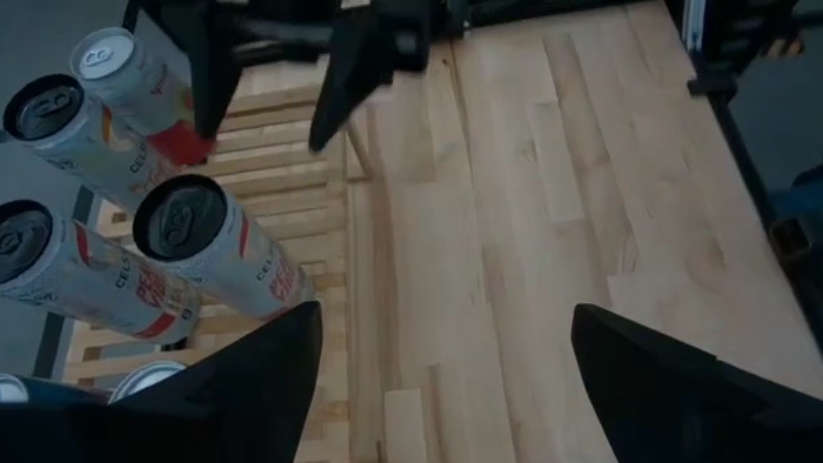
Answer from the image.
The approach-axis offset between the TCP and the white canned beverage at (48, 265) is 13 centimetres.
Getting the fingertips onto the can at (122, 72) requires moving 24 centimetres to the left, 7 centimetres up and 27 centimetres forward.
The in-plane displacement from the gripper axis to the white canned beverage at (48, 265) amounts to 21 centimetres to the left and 3 centimetres down.
